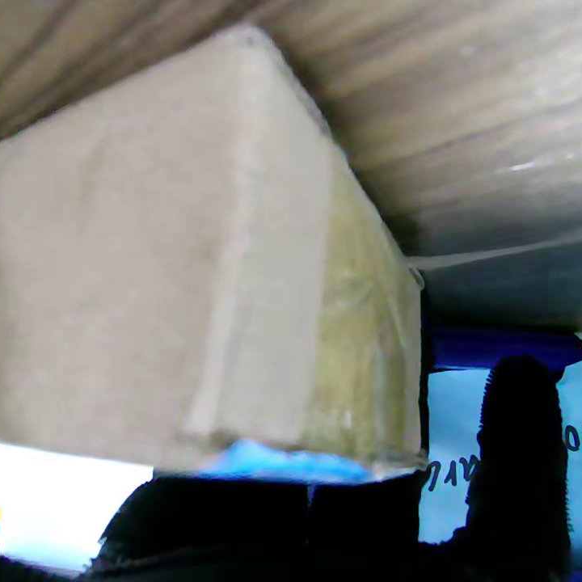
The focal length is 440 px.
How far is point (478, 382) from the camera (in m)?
0.204
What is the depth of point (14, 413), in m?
0.054
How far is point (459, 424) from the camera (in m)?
0.201
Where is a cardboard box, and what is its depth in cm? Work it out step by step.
Location: (136, 283)
Edges: (157, 467), (169, 58)
Size in the image = √((169 − 157)² + (467 − 58)²) = 409 px
Physical size ≈ 4.3 cm
Distance = focal length × physical size ÷ size in the image = 440 × 4.3 ÷ 409 = 4.6 cm
